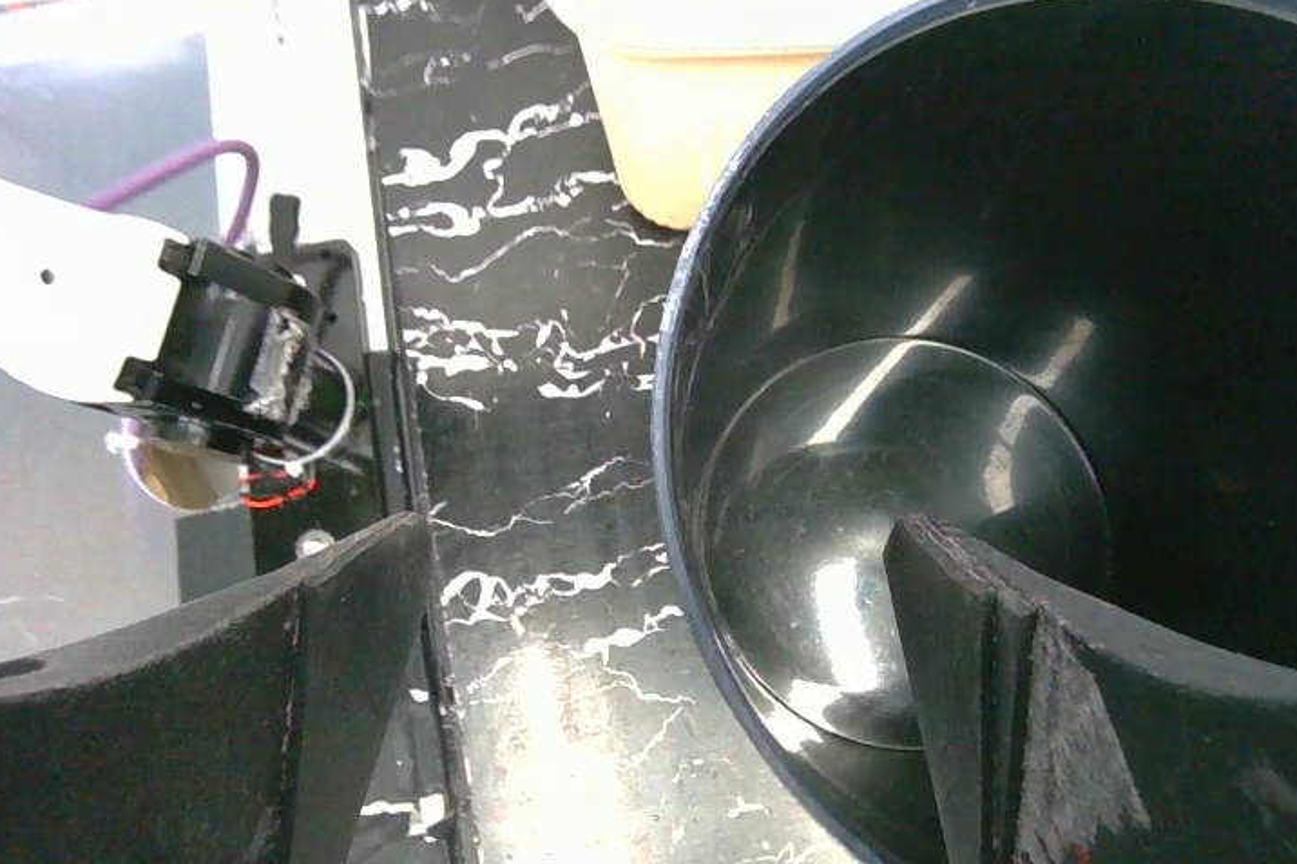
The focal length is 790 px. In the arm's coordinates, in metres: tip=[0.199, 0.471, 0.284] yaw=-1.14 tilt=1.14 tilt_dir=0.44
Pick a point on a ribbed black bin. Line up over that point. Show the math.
Ribbed black bin: at (1162, 234)
Going straight down, the gripper lands at: (658, 528)
Offset right in the image ≈ 0.169 m
Offset up in the image ≈ 0.114 m
Image right, in the arm's axes = (cos(yaw), sin(yaw)) = (cos(-1.14), sin(-1.14)) = (0.418, -0.909)
Image up, in the arm's axes = (-sin(yaw), cos(yaw)) = (0.909, 0.418)
Move = offset right × image right + offset up × image up = 0.169 × (0.418, -0.909) + 0.114 × (0.909, 0.418) = (0.174, -0.106) m
Target = tip + move = (0.199, 0.471) + (0.174, -0.106) = (0.373, 0.365) m
Distance to move = √(0.174² + (-0.106)²) = 0.204 m
Lined up before the move (within 0.02 m)? 0.204 ≥ 0.02, so no
